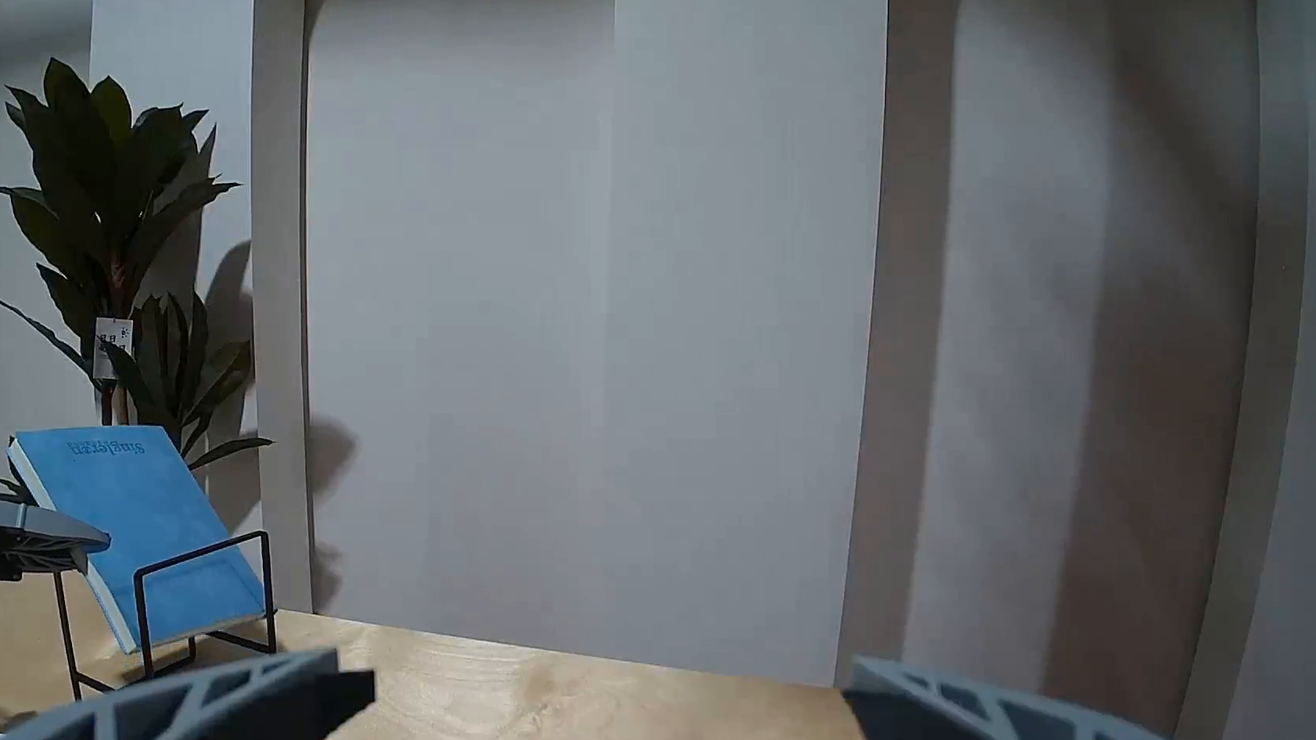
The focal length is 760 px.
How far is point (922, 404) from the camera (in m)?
1.537
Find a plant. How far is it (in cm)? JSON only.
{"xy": [175, 382], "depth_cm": 158.0}
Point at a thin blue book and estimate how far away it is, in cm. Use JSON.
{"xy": [120, 479], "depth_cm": 61.3}
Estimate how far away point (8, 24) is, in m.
1.897
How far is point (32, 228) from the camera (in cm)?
137.8
